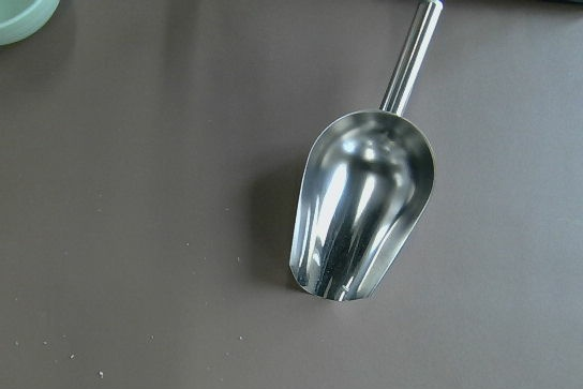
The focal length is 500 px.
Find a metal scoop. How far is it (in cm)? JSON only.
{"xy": [367, 181], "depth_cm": 39.2}
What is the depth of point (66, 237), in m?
0.404
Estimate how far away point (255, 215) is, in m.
0.409
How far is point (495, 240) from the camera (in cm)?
40.9
